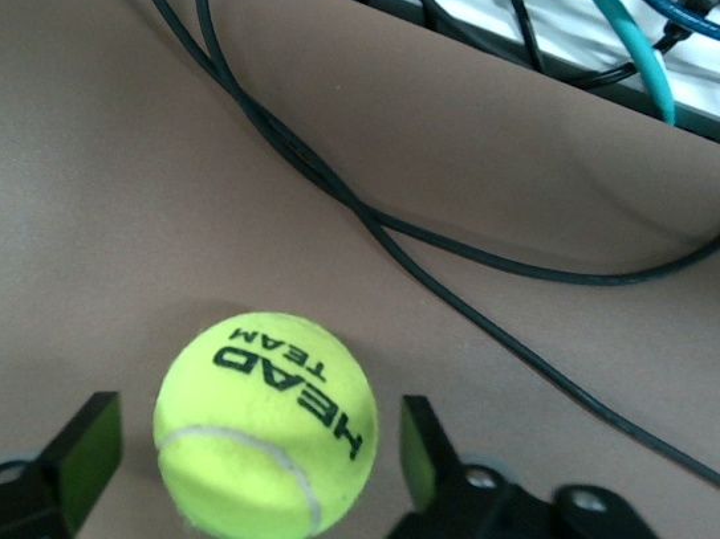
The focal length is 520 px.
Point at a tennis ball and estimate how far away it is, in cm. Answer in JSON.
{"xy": [267, 413], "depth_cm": 12.9}
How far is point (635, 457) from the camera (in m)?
0.208
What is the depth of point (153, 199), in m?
0.192
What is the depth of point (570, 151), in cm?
21.8
